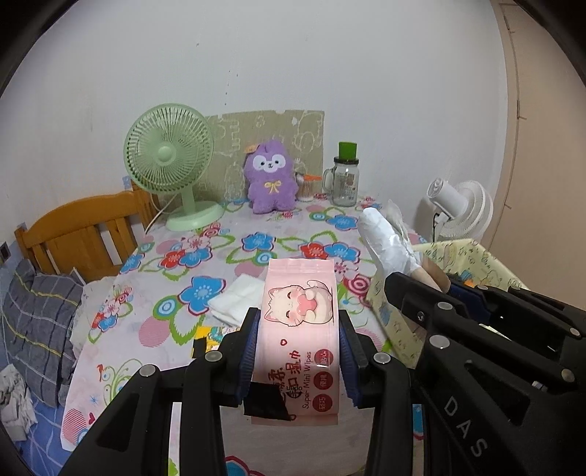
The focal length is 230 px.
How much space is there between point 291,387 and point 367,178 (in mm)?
787

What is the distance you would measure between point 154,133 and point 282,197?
0.366 meters

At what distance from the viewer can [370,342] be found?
8.6 cm

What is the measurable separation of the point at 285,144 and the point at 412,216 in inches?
24.32

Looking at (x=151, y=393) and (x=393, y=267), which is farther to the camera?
(x=393, y=267)

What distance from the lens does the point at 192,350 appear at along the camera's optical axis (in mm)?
254

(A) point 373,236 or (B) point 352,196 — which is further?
(B) point 352,196

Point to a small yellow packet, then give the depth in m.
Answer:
[211, 335], 0.248 m

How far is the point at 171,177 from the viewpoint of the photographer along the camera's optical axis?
420 mm

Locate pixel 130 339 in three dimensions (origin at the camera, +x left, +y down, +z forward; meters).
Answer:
(0.245, 0.124, 0.253)

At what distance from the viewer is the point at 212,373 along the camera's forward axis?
0.067 m

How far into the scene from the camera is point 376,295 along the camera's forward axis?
28.8cm

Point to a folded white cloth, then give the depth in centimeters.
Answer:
(238, 298), 29.7 centimeters

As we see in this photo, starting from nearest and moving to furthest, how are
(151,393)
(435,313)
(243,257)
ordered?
(151,393) → (435,313) → (243,257)

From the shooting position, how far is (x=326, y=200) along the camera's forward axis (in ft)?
2.234

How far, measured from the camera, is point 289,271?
0.412ft

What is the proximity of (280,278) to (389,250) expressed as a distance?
2.63 inches

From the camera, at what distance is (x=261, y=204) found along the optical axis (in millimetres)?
586

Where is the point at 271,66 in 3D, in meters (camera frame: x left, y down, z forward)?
(0.070, -0.560, 0.488)
